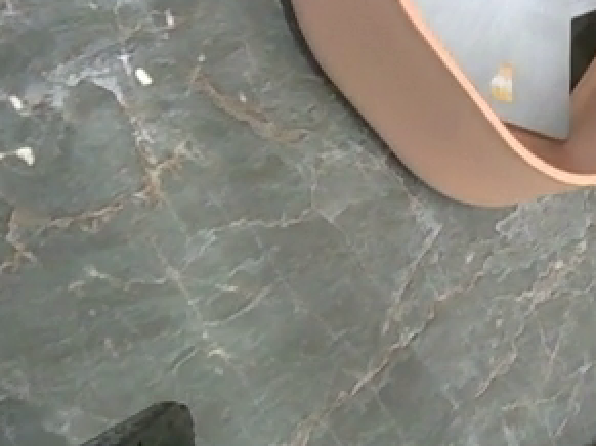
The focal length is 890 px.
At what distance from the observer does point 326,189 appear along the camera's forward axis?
222mm

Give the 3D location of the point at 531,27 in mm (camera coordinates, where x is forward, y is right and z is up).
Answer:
(251, 67, 56)

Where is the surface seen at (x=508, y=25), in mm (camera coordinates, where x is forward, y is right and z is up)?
(246, 59, 55)

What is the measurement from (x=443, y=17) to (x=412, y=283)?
2.74 inches

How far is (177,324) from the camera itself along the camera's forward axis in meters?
0.196

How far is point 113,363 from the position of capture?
0.613 ft

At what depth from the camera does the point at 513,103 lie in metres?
0.242

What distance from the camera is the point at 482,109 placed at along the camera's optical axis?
19.4 centimetres

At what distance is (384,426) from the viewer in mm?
216

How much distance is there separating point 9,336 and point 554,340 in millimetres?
149

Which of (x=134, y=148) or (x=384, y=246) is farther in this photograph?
(x=384, y=246)

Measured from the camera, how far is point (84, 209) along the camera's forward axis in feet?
0.626

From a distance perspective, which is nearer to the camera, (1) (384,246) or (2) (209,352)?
(2) (209,352)

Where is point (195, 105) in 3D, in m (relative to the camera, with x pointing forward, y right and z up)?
(0.208, -0.022, 0.026)

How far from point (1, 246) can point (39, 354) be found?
22mm

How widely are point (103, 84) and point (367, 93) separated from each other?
5.9 centimetres

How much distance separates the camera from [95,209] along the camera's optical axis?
0.192 meters

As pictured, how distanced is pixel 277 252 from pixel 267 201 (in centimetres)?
1.2

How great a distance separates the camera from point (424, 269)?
233 mm

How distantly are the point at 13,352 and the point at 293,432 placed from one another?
6.3 centimetres
